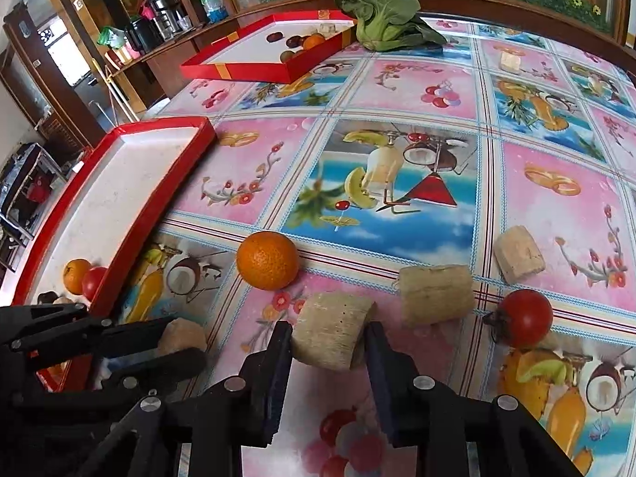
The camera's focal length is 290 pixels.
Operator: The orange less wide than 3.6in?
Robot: yes
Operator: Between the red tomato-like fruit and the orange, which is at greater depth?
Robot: the orange
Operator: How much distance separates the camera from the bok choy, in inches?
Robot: 10.6in
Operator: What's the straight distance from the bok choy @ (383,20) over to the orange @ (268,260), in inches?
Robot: 13.7in
